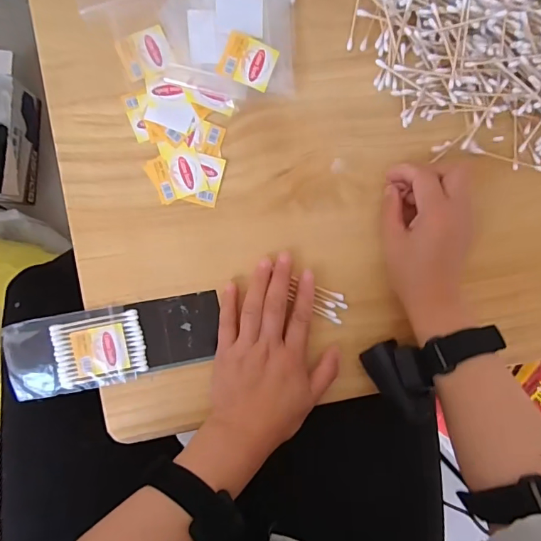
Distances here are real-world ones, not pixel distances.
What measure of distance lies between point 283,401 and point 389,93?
28.8 cm

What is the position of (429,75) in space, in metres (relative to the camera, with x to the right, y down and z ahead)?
(0.140, -0.170, 0.373)

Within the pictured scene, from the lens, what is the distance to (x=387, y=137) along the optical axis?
1.273ft

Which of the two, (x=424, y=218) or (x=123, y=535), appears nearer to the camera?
(x=123, y=535)

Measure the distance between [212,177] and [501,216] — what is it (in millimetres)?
260

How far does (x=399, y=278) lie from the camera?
0.348 meters

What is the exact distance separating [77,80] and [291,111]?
185mm

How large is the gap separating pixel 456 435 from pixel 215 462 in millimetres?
181

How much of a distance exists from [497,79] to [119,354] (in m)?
0.413

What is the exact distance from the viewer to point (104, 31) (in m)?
0.385

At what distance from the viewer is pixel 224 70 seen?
1.208 feet

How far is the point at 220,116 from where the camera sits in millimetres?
384

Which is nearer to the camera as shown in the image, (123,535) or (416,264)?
(123,535)

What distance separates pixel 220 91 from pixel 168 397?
270 millimetres

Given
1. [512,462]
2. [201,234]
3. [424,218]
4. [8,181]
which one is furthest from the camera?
[8,181]

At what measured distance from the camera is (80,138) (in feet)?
1.259

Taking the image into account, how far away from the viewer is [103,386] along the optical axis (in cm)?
36.8

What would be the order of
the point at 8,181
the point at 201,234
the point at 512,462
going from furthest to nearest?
the point at 8,181 > the point at 201,234 > the point at 512,462

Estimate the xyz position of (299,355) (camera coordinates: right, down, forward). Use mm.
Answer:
(25, 72, 351)

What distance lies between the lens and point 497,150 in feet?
1.274

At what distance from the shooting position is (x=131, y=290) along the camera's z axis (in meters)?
0.376

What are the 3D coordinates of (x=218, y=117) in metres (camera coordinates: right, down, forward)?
(-0.044, -0.133, 0.384)

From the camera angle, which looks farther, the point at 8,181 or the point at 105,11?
the point at 8,181
